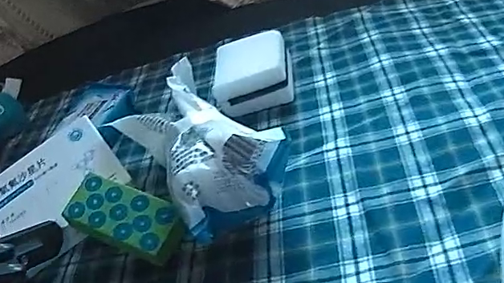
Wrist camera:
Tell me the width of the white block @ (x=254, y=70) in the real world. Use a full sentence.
The white block @ (x=254, y=70) is roughly 0.048 m across.
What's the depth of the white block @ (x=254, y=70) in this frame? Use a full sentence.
Relative to the camera, the white block @ (x=254, y=70) sits at a depth of 0.294 m.
